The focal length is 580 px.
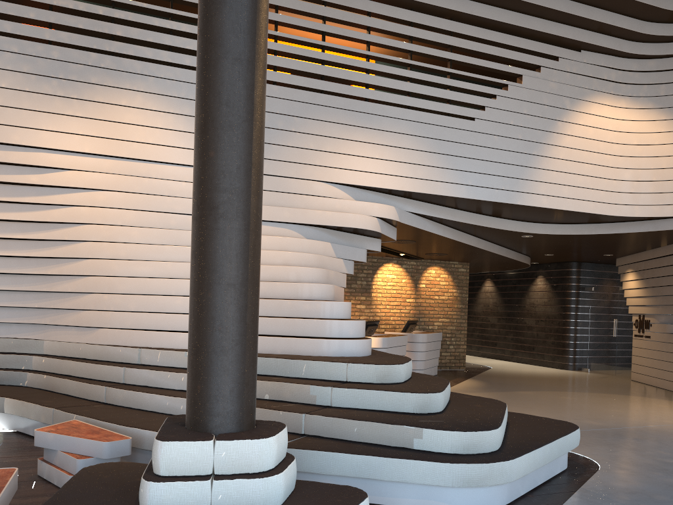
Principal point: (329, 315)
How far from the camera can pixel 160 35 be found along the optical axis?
622 centimetres

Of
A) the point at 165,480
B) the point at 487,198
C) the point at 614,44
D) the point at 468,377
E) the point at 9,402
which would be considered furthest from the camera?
the point at 468,377

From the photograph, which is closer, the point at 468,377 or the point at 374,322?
the point at 374,322

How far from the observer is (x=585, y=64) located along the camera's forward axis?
8404 mm

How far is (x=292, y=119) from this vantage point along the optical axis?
6.79 metres

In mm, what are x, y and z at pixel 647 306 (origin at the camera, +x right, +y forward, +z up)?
(6516, 11876, 174)

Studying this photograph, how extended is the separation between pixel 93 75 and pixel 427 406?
187 inches

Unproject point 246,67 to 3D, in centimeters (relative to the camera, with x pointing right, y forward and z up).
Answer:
(-43, 299, 128)

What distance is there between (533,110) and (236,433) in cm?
701

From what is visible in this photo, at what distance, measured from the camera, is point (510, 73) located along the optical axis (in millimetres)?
8032

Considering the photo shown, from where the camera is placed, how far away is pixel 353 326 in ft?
18.6

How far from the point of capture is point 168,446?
2776mm

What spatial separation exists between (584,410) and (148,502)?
7272 mm

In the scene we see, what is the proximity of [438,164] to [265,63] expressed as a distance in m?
4.80

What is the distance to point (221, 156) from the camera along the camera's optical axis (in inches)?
117

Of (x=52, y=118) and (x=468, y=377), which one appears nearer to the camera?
(x=52, y=118)

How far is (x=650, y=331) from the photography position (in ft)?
39.4

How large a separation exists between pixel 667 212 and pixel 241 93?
7.84 m

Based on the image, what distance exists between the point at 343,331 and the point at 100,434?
2.35 metres

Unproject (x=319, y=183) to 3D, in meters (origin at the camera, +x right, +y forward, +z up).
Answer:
(-0.13, 6.94, 1.58)

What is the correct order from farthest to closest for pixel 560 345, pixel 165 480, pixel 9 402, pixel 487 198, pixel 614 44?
pixel 560 345 → pixel 614 44 → pixel 487 198 → pixel 9 402 → pixel 165 480

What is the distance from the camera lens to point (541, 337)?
1521 centimetres

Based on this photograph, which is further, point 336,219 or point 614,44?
point 614,44
